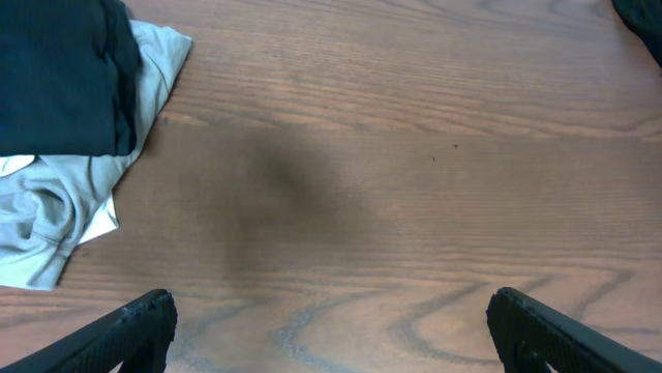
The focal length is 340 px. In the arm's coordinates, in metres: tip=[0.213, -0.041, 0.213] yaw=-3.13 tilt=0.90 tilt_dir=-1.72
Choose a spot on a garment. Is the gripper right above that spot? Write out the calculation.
Garment: pixel (56, 191)
Spot straight below the gripper: (280, 328)
Error right in the image: about -0.183 m
Error up in the image: about 0.093 m
Image right, in the arm's axes = (cos(yaw), sin(yaw)) = (cos(-3.13), sin(-3.13)) = (-1.000, -0.012)
Image up, in the arm's axes = (-sin(yaw), cos(yaw)) = (0.012, -1.000)
Move = error right * image right + error up * image up = -0.183 * (-1.000, -0.012) + 0.093 * (0.012, -1.000) = (0.184, -0.091) m
Target = tip + move = (0.213, -0.041) + (0.184, -0.091) = (0.397, -0.132) m
Distance to move = sqrt(0.184^2 + (-0.091)^2) = 0.205 m
Lined up (within 0.02 m)? 0.205 >= 0.02, so no
